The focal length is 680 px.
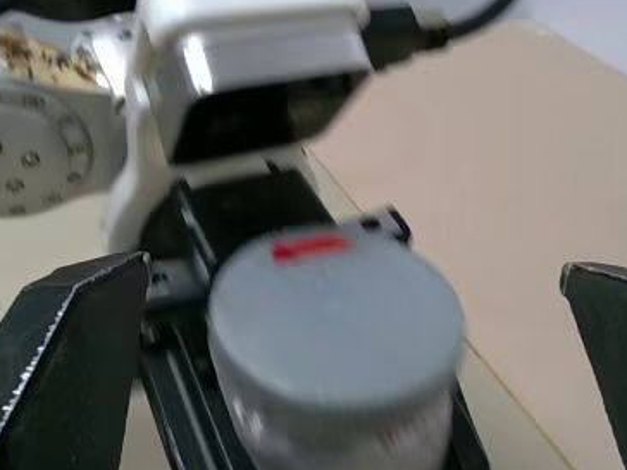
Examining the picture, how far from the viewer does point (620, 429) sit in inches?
3.59

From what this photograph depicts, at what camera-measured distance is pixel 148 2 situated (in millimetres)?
130

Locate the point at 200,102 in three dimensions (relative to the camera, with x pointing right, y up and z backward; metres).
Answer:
(-0.021, 0.025, -0.129)

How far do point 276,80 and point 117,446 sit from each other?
0.237 feet

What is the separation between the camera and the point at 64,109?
0.208 m

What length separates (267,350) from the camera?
0.357 feet

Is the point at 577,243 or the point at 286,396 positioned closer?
the point at 286,396

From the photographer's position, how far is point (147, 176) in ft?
0.558

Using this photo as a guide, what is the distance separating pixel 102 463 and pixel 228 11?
0.082 metres

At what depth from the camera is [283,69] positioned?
0.130 meters

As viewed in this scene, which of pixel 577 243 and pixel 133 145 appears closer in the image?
pixel 133 145

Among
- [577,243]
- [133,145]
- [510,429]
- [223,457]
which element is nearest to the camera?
[223,457]

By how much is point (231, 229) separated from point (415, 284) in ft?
0.178

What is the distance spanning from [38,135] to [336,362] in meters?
0.145

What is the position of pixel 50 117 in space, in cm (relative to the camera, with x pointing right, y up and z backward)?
(-8.1, 3.6, -20.8)

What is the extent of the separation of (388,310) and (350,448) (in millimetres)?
24

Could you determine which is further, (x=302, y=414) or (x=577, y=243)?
(x=577, y=243)

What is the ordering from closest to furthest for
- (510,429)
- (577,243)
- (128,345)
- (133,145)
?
(128,345) < (133,145) < (510,429) < (577,243)

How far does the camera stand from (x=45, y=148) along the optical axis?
21.4 centimetres

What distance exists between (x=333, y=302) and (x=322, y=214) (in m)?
0.056

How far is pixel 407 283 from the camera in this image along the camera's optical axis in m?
0.125

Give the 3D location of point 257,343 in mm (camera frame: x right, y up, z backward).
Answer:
(-9, -17, -110)

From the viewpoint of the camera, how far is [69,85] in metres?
0.209
